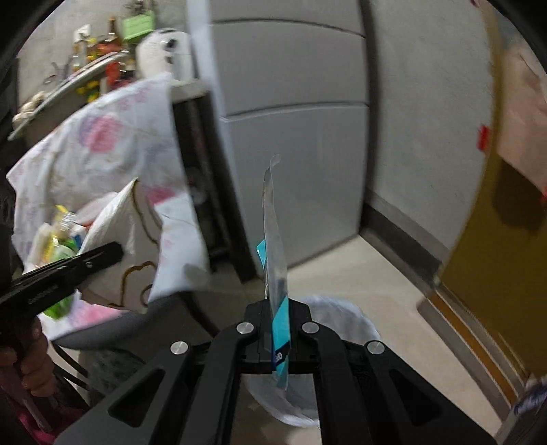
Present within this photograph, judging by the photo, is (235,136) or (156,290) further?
(235,136)

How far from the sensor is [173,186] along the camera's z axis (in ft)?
1.660

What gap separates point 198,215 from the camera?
30.33 inches

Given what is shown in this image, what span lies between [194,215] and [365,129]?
2.099ft

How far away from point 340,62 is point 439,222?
63.7cm

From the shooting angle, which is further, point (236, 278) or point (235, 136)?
point (236, 278)

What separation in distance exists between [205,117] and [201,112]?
0.024 metres

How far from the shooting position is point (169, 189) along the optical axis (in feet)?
1.657

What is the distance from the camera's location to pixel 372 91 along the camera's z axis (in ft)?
2.049

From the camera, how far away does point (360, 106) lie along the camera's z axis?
58.2 centimetres

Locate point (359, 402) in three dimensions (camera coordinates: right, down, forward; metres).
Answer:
(0.023, 0.046, 0.040)

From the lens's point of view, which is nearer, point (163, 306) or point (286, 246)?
point (163, 306)

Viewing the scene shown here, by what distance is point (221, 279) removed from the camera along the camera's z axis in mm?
864

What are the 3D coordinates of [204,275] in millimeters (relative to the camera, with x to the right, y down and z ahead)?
(-102, 59, 288)

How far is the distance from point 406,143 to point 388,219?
0.354 metres

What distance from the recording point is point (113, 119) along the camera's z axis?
1.200 ft

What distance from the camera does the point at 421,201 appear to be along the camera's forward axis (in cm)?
64.6

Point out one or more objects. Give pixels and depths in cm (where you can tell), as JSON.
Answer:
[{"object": "pale bag", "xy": [345, 318], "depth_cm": 42.6}, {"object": "dried-mango pouch", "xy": [273, 246]}]
